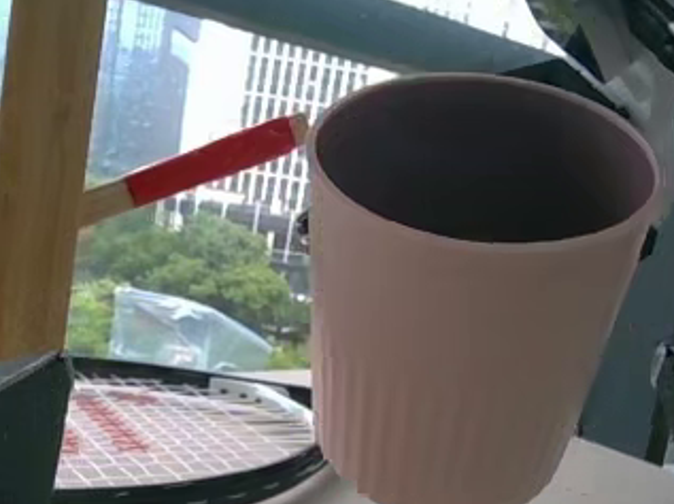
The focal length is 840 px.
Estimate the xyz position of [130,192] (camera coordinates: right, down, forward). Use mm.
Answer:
(-51, -15, 207)

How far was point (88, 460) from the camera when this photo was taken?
1.473 ft

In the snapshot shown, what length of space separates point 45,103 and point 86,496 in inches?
10.62

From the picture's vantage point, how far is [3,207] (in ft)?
0.56

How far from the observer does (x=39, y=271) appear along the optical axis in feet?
0.57

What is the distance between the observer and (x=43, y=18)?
169 millimetres

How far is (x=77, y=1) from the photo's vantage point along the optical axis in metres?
0.17

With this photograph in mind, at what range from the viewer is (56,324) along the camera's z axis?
6.90 inches

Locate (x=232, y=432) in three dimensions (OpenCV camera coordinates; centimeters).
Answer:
(-6.8, 11.9, 53.9)

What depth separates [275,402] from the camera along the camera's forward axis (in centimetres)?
60.5

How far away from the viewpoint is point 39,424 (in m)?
0.09

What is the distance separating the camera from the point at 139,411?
556mm

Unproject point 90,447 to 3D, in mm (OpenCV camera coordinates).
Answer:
(-143, 113, 470)
